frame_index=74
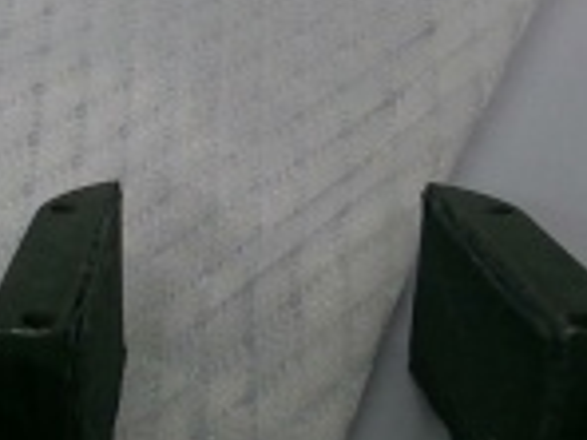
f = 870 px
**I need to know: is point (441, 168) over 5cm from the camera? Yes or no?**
Yes.

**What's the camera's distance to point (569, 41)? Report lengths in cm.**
Approx. 13.4cm.

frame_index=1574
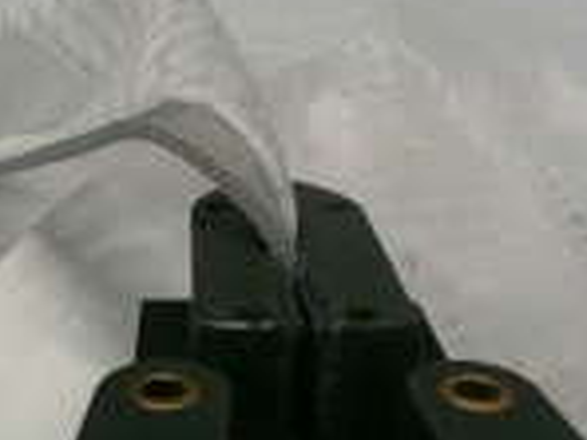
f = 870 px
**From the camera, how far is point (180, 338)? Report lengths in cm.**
Approx. 8.9cm.

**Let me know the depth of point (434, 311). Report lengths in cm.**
Approx. 21.4cm.

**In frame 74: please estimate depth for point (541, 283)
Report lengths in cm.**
Approx. 7.8cm.

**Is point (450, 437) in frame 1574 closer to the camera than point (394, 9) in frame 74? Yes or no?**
Yes.

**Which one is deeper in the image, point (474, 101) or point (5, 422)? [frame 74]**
Point (474, 101).

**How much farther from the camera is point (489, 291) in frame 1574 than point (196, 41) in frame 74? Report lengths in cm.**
8.9cm.

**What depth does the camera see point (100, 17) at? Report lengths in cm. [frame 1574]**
Approx. 15.4cm.

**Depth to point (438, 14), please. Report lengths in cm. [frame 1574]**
Approx. 29.6cm.

